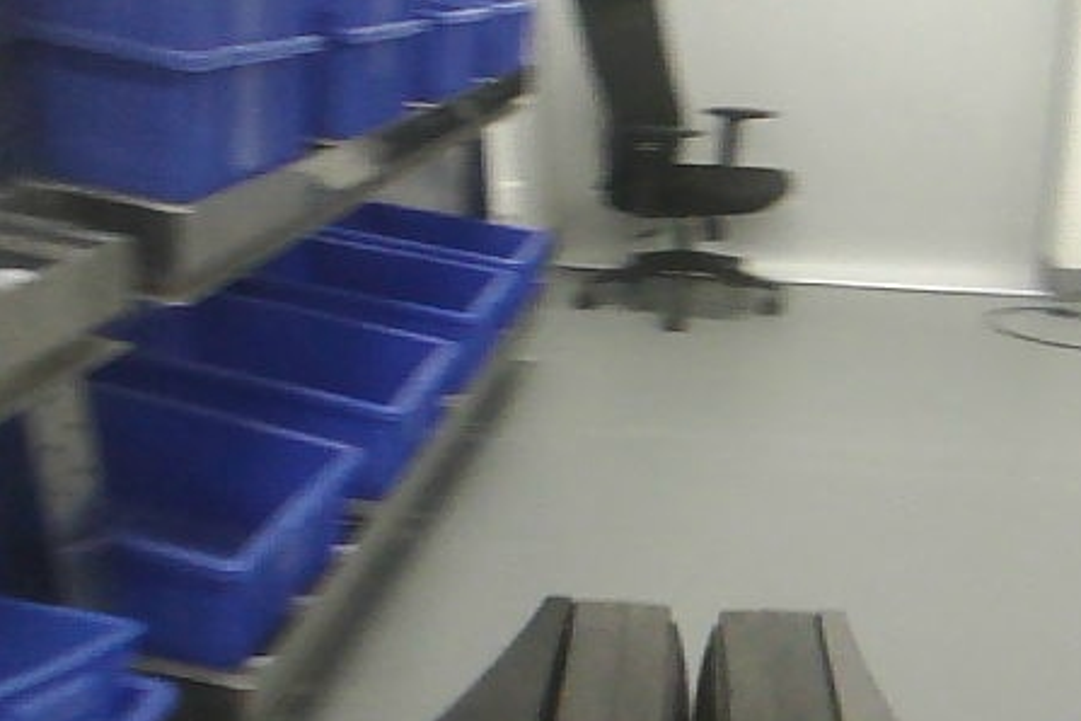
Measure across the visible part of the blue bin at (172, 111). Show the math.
Physical size ~ 12.9 cm
Edge pixels: (169, 201), (175, 52)
Size in the image = sqrt((175 - 169)**2 + (201 - 52)**2) = 149 px
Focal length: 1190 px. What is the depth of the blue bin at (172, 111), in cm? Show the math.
Distance from the camera = focal length * physical size / size in the image = 1190 * 12.9 / 149 = 103.0 cm
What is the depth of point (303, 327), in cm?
205.4
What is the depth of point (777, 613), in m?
0.116
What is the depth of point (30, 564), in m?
1.101
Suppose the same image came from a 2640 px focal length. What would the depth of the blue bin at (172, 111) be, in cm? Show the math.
Distance from the camera = focal length * physical size / size in the image = 2640 * 12.9 / 149 = 228.6 cm
